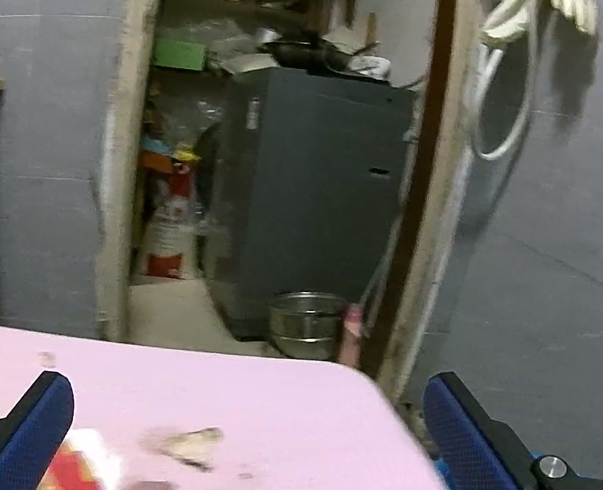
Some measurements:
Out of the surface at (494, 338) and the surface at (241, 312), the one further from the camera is the surface at (241, 312).
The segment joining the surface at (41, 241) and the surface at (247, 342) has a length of 30.8 inches.
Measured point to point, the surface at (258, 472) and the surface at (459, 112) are 34.2 inches apart.
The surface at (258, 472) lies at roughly 9.9 inches from the camera.
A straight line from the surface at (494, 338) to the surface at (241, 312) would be 29.1 inches long.
